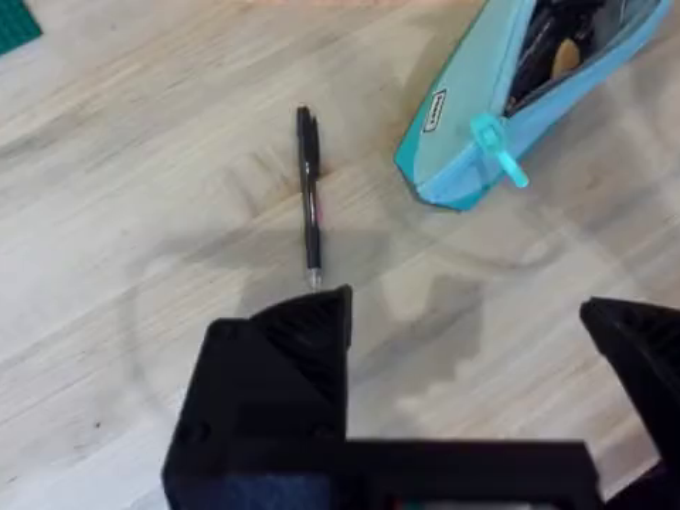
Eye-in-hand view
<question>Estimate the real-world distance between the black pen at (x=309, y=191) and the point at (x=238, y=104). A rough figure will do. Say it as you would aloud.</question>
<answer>Eighty-nine millimetres</answer>
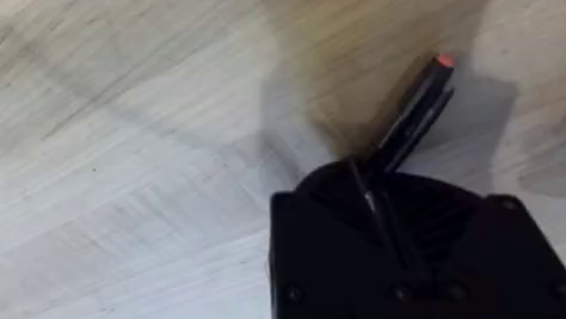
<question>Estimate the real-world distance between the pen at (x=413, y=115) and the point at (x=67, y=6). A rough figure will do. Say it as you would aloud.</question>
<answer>One hundred fifty-one millimetres</answer>
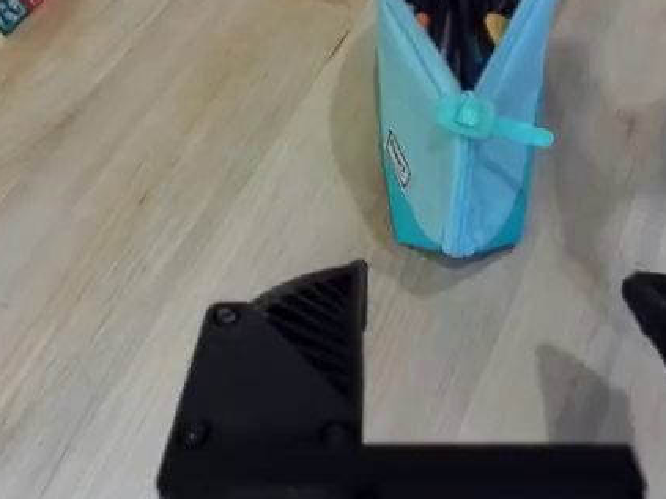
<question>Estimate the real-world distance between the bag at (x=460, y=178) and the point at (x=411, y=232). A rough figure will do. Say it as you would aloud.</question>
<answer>Sixty-four millimetres</answer>
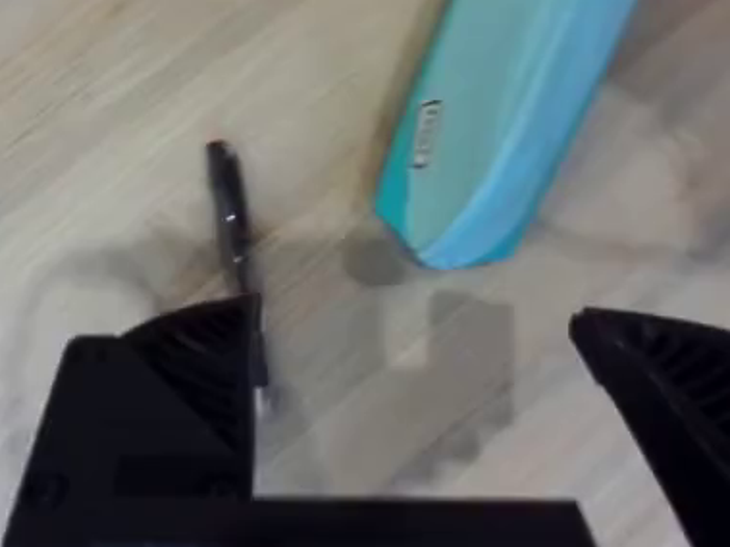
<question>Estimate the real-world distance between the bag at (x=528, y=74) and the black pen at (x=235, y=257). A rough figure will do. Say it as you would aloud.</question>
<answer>One hundred sixty-two millimetres</answer>
